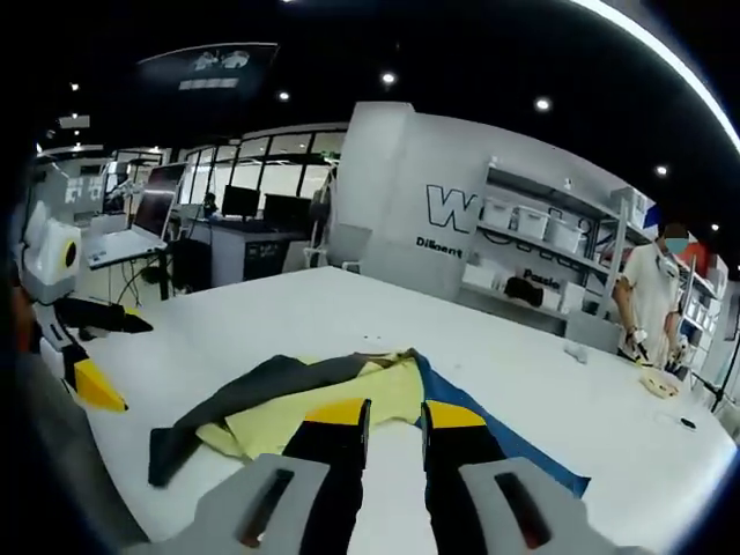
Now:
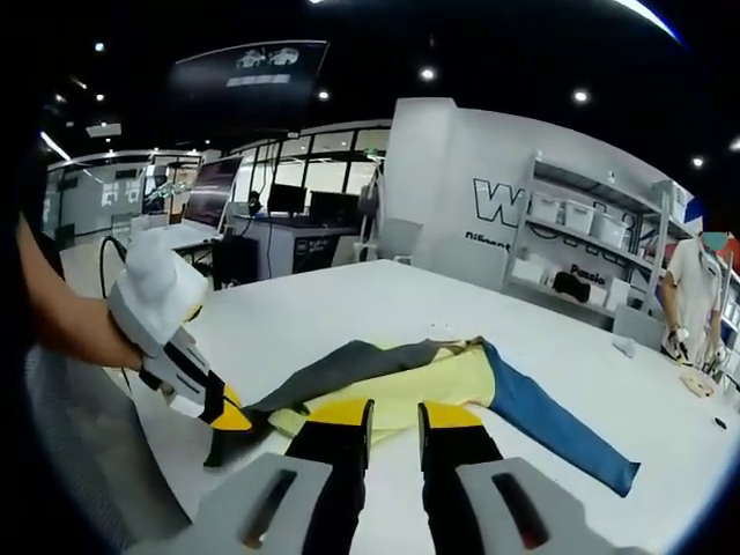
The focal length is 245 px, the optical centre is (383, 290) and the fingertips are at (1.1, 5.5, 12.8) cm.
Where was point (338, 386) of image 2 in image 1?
[257, 402]
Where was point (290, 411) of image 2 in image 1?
[214, 425]
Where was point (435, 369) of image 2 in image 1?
[360, 383]
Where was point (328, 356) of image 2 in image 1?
[252, 371]
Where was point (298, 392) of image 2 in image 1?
[219, 408]
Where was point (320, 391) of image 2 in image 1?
[240, 407]
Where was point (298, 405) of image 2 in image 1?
[221, 420]
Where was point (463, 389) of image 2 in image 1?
[388, 404]
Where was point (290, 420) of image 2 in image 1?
[214, 434]
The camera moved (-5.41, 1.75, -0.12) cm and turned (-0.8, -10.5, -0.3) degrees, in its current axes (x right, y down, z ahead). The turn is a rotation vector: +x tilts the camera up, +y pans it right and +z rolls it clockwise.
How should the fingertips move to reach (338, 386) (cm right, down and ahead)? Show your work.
Match in image 1: (257, 402)
Lens distortion: too large to triangulate
Depth by eye: about 28.7 cm
Right of the camera: about -5.7 cm
Down from the camera: about 12.1 cm
Offset = (right, down, depth) - fingertips = (-5.7, 12.1, 28.7) - (1.1, 5.5, 12.8) = (-6.8, 6.6, 15.9) cm
If I closed now, would that point be between the fingertips? no
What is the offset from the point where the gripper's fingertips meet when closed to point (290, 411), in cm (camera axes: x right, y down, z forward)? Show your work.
Match in image 1: (214, 425)
Lens distortion: too large to triangulate
Depth by eye: about 24.0 cm
Right of the camera: about -10.6 cm
Down from the camera: about 13.7 cm
Offset = (right, down, depth) - fingertips = (-10.6, 13.7, 24.0) - (1.1, 5.5, 12.8) = (-11.7, 8.2, 11.2) cm
If I closed now, would that point be between the fingertips? no
